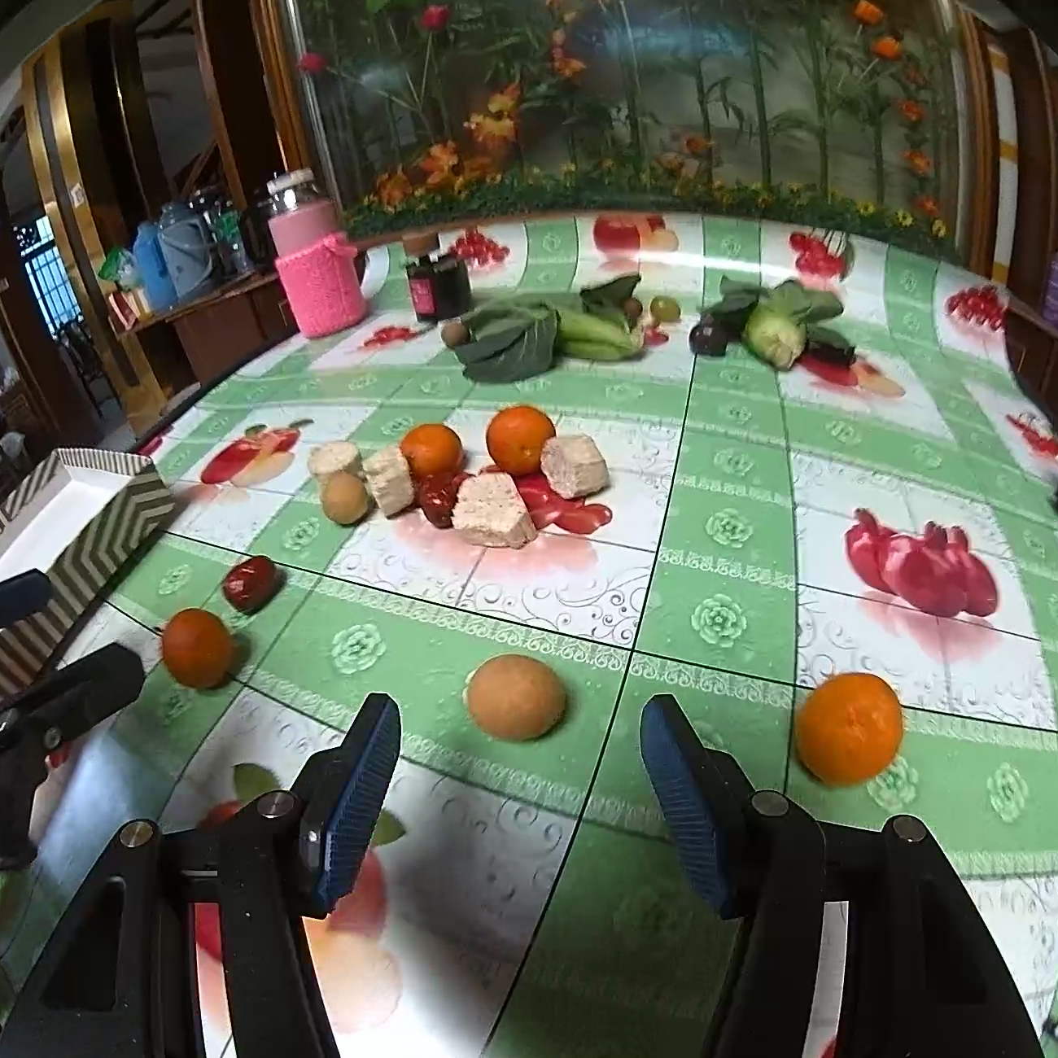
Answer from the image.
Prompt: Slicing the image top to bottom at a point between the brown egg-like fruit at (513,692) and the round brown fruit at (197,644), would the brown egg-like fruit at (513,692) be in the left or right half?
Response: Right

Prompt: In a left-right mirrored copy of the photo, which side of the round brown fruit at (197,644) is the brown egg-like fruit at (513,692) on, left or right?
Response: Left

